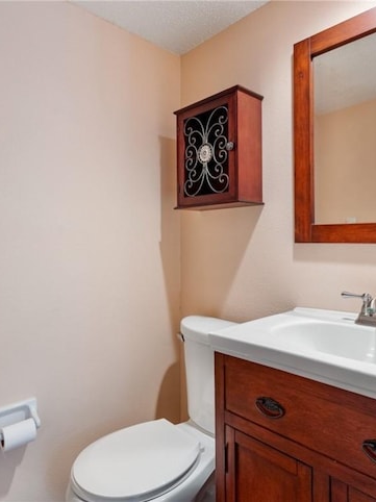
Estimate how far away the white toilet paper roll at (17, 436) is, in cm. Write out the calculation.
Edge pixels: (1, 441), (37, 428)
Real size ≈ 13.3 cm
Apparent size = sqrt((37 - 1)^2 + (441 - 428)^2) = 38 px
Focal length ≈ 340 px
Distance from the camera = focal length * real size / apparent size = 340 * 13.3 / 38 = 119.0 cm
